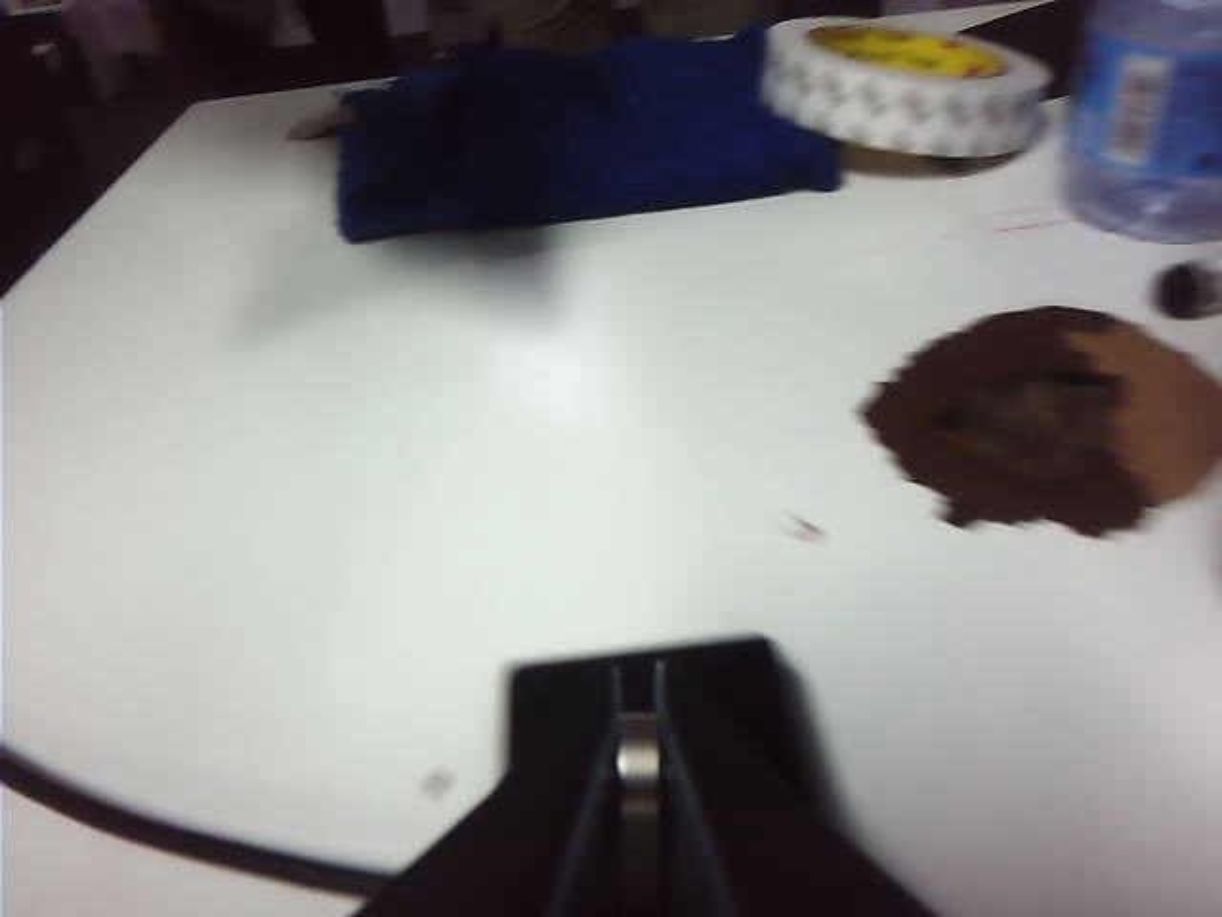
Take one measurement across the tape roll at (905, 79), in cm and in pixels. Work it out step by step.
Real size ≈ 11.0 cm
Edges: (766, 66), (1039, 113)
Apparent size = √((1039 - 766)² + (113 - 66)²) = 277 px
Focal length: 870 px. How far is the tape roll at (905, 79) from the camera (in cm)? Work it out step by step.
Distance from the camera = focal length · real size / apparent size = 870 · 11.0 / 277 = 34.5 cm
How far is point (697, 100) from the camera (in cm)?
39.4
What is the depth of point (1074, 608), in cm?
17.8
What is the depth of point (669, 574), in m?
0.193
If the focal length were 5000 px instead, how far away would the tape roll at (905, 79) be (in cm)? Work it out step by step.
Distance from the camera = focal length · real size / apparent size = 5000 · 11.0 / 277 = 198.6 cm
